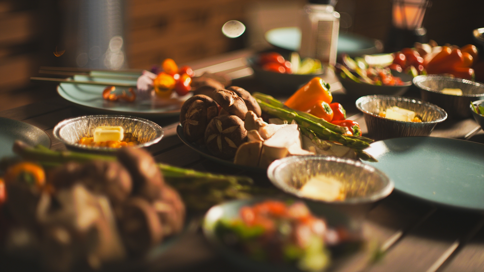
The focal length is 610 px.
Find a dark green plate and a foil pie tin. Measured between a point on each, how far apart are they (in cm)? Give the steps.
Dark green plate: at (343, 41), depth ~ 146.9 cm
Foil pie tin: at (92, 122), depth ~ 75.5 cm
Gap in the image plane ~ 48.0 cm
Depth gap = 146.9 - 75.5 = 71.4 cm
Straight-line distance = sqrt(gap in the image plane**2 + depth gap**2) = sqrt(48.0**2 + 71.4**2) = 86.0 cm
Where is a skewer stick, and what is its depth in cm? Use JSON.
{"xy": [81, 83], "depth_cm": 91.1}
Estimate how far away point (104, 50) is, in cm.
170.6
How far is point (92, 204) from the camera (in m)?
0.544
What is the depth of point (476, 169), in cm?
77.7
